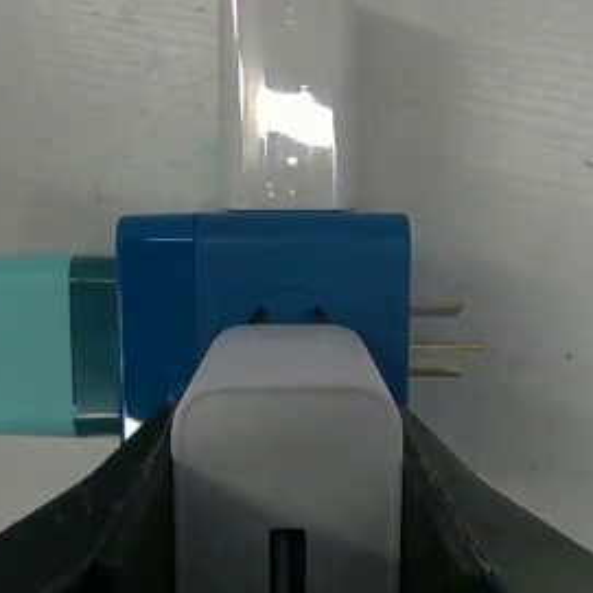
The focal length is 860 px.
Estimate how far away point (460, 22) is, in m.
0.216
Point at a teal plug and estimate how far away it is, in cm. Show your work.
Position in the image: (25, 322)
Edge pixels: (26, 254), (26, 434)
Apparent size = 434 - 254 = 180 px
Real size ≈ 3.9 cm
Depth = focal length · real size / apparent size = 860 · 3.9 / 180 = 18.6 cm
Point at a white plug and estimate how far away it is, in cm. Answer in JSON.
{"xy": [287, 421], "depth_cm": 11.3}
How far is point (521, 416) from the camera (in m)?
0.224
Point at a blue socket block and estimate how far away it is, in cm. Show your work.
Position in the image: (200, 274)
Edge pixels: (121, 318), (408, 306)
Apparent size = √((408 - 121)² + (318 - 306)²) = 287 px
Real size ≈ 5.6 cm
Depth = focal length · real size / apparent size = 860 · 5.6 / 287 = 16.8 cm
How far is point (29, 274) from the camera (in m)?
0.186
